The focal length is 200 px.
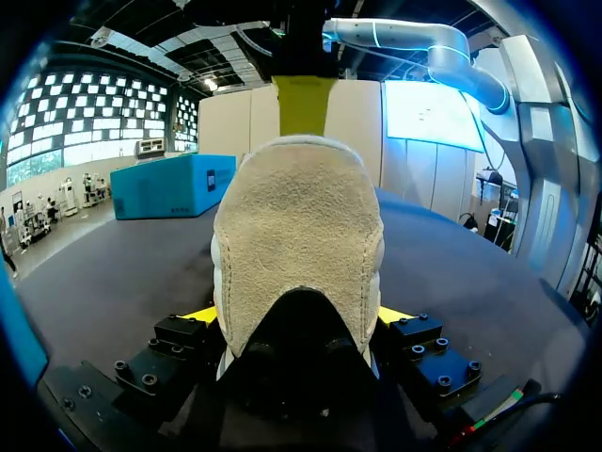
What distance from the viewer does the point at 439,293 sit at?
0.162 m

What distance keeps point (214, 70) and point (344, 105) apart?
4936 millimetres

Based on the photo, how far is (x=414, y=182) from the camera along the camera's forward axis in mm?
2085

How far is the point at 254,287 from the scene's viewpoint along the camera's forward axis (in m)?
0.074

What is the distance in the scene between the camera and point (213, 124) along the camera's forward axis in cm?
227.5

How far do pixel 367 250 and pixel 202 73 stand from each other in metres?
6.705

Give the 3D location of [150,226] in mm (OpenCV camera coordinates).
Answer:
(-323, -9, 346)

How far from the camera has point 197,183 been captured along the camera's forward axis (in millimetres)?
396

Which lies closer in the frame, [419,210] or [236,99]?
[419,210]

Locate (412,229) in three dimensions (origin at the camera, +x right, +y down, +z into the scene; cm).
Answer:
(22.2, -0.3, 34.6)

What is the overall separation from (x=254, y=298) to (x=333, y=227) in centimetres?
4.2

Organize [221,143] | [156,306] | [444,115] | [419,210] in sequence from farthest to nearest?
[221,143]
[444,115]
[419,210]
[156,306]

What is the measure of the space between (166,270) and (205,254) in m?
0.060

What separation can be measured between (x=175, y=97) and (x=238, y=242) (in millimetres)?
6971

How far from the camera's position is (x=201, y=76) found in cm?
409.4

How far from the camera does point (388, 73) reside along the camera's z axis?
343.7 cm

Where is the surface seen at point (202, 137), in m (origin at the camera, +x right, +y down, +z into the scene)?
(-1.356, -1.315, 2.339)

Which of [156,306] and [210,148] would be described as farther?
[210,148]

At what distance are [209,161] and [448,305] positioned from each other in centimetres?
54.9

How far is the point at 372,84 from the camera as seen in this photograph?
1.692 m

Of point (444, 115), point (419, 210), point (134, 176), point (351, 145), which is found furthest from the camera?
point (351, 145)

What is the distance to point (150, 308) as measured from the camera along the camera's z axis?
0.135 meters

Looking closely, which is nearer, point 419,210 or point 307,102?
point 307,102
